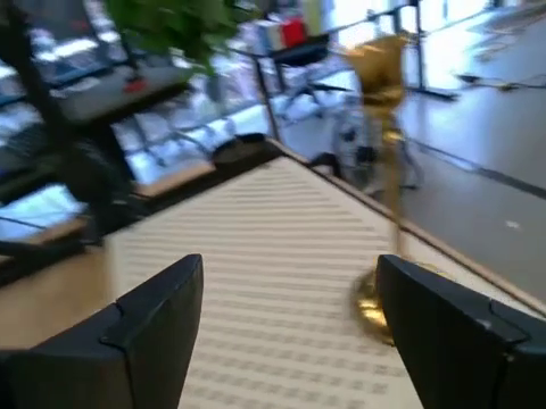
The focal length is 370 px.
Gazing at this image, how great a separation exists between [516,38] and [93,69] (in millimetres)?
4004

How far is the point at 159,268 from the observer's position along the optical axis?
33.3 centimetres

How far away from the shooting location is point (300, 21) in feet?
7.658

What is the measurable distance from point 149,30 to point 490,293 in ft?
1.541

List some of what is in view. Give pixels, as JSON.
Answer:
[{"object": "gold holder", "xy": [393, 180]}]

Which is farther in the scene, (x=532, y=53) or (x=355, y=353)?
(x=532, y=53)

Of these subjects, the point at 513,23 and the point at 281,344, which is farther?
the point at 513,23

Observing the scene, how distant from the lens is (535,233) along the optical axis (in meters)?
1.588

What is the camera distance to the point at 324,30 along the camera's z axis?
7.946 ft

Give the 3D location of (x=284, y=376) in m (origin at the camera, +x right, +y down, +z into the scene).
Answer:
(0.007, 0.101, 0.214)

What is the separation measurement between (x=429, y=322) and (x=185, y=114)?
3.621m

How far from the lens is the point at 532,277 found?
1409mm

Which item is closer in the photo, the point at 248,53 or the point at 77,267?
the point at 77,267

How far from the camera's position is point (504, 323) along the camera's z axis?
6.6cm

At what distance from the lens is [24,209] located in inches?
40.91

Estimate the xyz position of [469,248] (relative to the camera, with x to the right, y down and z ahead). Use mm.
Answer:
(848, 190, 1613)

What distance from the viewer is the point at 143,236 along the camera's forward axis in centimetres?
38.6

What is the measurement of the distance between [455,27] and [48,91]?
4946 millimetres
